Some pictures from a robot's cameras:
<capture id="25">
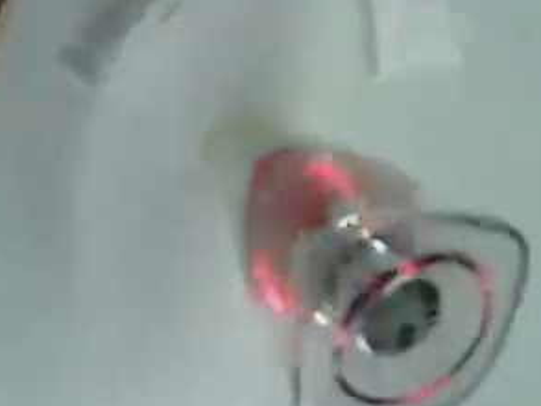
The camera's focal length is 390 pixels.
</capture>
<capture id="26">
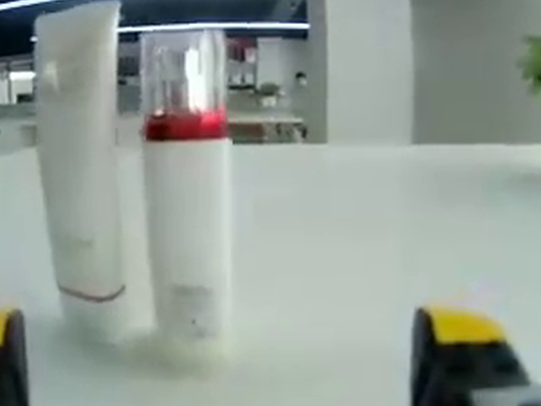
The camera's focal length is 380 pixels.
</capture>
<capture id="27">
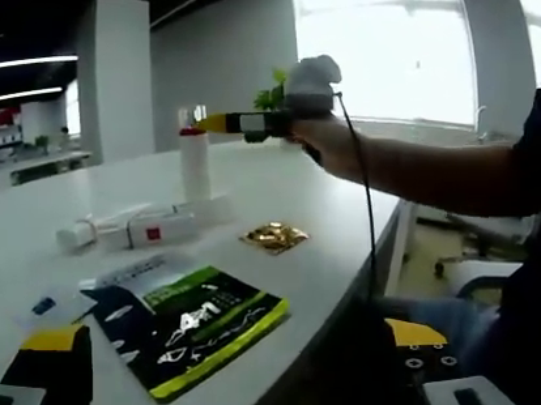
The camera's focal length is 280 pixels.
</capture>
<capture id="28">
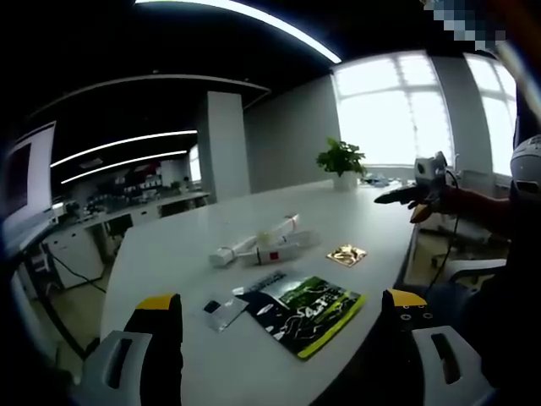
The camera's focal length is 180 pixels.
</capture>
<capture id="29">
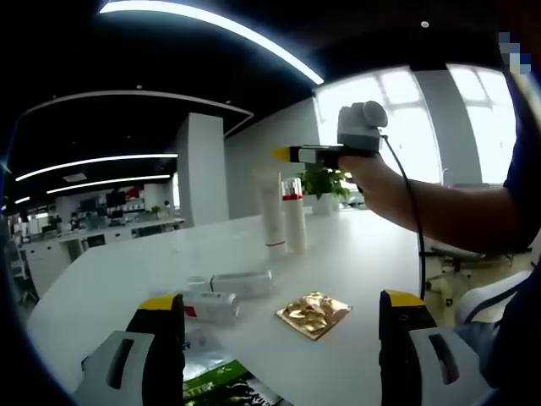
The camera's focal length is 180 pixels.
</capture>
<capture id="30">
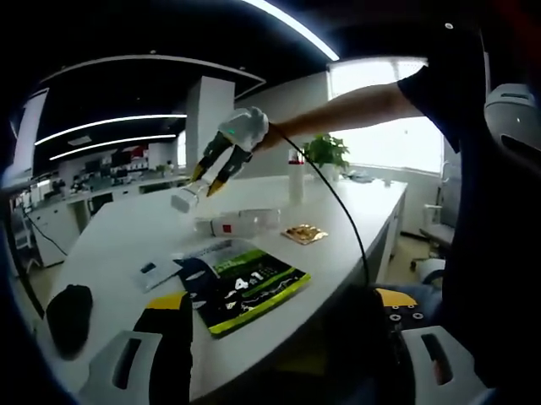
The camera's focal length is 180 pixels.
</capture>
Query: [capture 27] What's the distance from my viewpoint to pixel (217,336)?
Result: About 6.5 in.
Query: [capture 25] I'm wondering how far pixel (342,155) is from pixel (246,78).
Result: About 2.7 in.
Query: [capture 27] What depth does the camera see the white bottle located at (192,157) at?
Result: About 16.7 in.
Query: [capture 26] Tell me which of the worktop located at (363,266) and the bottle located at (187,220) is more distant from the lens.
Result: The worktop.
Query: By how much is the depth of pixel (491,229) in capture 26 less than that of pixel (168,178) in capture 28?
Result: 160.3 in.
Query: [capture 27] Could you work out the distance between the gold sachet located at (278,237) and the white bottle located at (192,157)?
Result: About 7.9 in.
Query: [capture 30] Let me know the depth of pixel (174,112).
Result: About 135.5 in.
